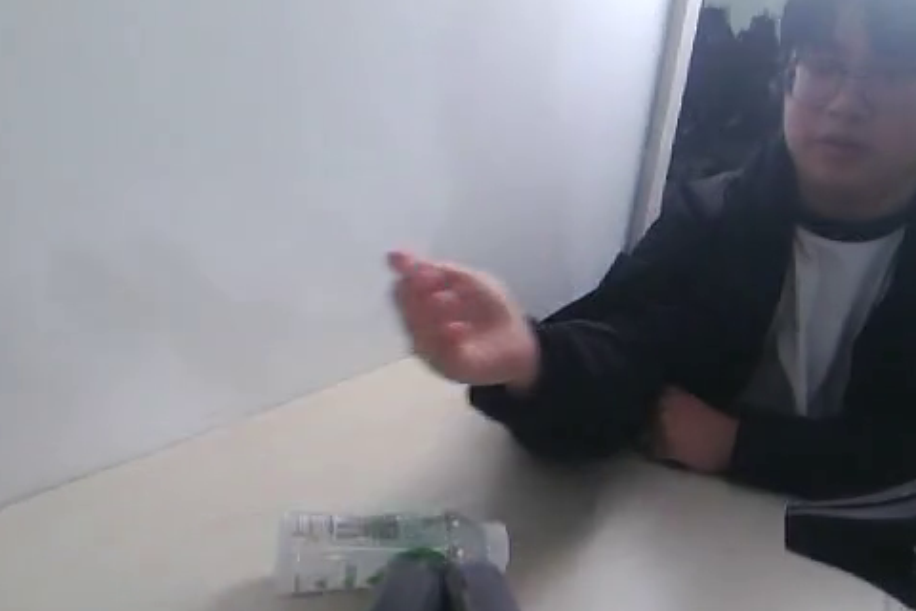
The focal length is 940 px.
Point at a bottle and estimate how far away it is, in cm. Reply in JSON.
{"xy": [327, 552], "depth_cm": 68.9}
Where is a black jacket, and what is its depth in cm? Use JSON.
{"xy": [680, 314], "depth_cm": 97.3}
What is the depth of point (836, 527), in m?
0.512
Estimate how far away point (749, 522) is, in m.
0.879
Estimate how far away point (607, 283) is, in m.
1.017
